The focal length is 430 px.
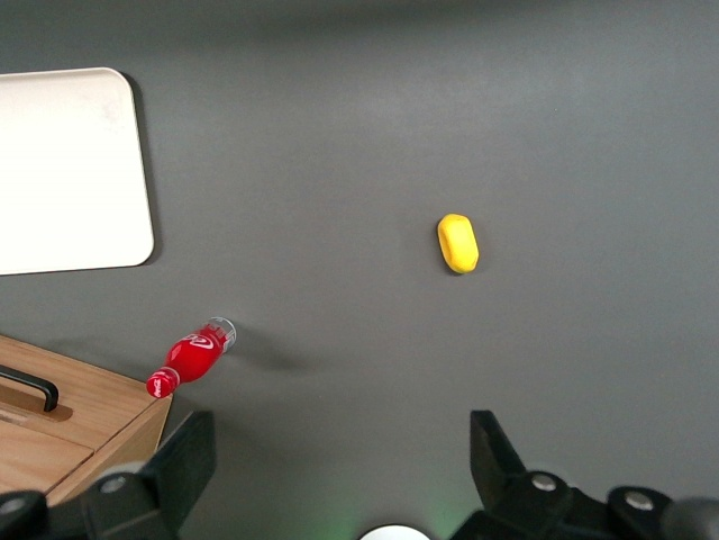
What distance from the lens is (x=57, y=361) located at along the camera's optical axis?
2.022 feet

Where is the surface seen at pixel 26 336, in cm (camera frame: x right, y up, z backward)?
(-49.9, -9.8, -63.3)

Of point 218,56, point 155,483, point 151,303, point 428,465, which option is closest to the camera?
point 155,483

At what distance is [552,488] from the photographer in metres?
0.091

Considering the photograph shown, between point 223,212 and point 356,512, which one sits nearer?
point 223,212

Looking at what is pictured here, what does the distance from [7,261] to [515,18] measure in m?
0.784

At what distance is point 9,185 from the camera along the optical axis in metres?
0.596

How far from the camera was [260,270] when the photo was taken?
0.623 meters

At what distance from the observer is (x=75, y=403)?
0.548 m

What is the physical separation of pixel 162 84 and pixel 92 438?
1.498ft

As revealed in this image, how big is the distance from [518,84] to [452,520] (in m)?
0.668

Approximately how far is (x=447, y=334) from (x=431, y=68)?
14.76 inches

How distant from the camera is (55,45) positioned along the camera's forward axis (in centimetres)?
57.0

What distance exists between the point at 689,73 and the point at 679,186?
0.152m

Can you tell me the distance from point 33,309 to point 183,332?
221 mm

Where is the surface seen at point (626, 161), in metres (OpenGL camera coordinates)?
(0.370, 0.155, -0.607)

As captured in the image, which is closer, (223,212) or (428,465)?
(223,212)

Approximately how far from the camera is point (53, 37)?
0.568 m

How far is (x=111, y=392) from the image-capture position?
0.597m

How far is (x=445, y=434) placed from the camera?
669mm

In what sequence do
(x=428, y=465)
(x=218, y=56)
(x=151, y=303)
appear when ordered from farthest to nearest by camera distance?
(x=428, y=465) → (x=151, y=303) → (x=218, y=56)

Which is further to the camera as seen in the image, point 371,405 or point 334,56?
point 371,405

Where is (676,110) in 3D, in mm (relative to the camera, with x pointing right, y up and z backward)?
(435, 223, -597)
